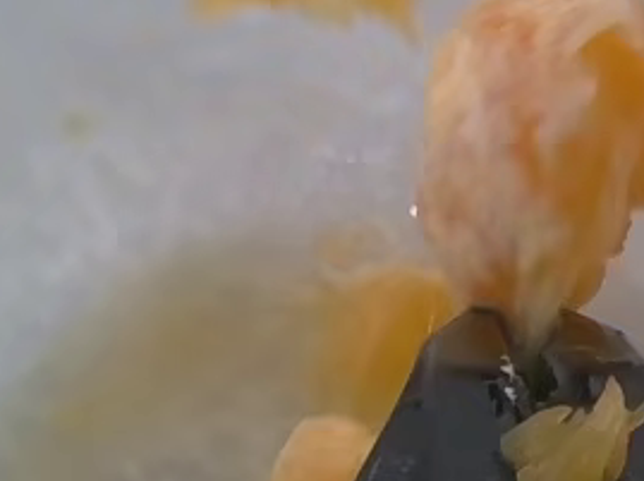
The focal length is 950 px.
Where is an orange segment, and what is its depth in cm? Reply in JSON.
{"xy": [554, 120], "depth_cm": 8.7}
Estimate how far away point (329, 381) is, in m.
0.14
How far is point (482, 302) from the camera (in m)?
0.10
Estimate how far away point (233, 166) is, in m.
0.16
